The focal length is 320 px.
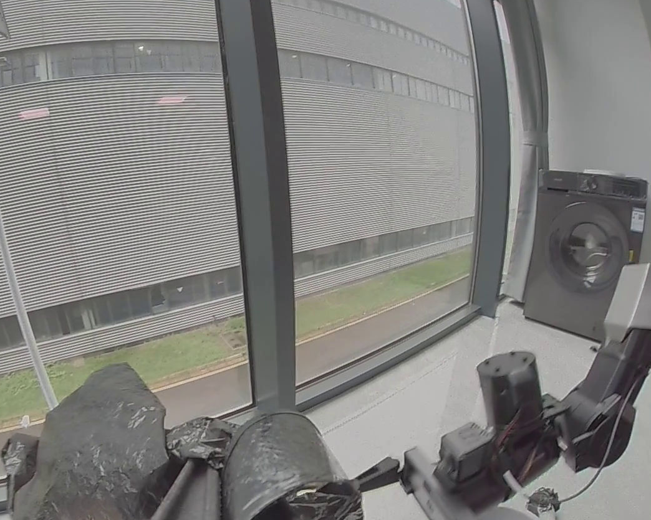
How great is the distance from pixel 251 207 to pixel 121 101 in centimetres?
40.9

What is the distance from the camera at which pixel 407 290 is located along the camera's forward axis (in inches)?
59.36

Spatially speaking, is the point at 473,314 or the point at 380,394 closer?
the point at 380,394

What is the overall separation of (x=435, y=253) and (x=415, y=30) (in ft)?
3.303

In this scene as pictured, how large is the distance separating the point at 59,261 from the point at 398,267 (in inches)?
48.71

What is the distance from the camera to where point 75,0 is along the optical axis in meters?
0.470

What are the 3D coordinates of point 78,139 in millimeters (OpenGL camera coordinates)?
(-514, 281, -544)

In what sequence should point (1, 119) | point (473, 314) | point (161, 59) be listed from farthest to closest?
point (473, 314)
point (161, 59)
point (1, 119)

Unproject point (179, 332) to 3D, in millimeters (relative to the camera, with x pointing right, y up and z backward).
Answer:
(-387, -199, -801)

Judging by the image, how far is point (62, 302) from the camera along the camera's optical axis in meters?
0.571

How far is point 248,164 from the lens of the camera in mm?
776

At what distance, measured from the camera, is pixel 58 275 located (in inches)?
21.96

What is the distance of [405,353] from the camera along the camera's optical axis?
1.488 metres

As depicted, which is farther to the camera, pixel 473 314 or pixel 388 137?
pixel 473 314

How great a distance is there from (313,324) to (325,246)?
0.272 m

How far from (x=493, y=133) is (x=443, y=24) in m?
0.595

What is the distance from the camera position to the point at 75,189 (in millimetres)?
559

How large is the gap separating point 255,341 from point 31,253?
0.634 m

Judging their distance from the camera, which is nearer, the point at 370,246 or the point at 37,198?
the point at 37,198

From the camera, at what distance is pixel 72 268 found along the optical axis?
578 mm

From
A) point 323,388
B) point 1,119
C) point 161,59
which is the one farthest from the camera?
point 323,388

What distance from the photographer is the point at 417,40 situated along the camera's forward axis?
4.264 ft

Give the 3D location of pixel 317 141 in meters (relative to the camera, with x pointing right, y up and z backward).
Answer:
(-0.015, 0.368, -1.002)
